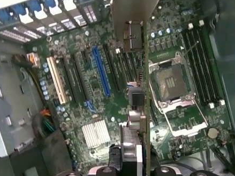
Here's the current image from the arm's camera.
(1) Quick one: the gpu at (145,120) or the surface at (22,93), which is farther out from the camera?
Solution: the surface at (22,93)
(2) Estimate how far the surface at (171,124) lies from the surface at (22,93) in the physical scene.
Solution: ~26.2 cm
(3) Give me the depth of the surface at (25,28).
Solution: ~30.9 cm
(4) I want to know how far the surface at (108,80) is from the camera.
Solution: ~38.7 cm
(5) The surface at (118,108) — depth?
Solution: ~38.9 cm
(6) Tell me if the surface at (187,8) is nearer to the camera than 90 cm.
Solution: yes
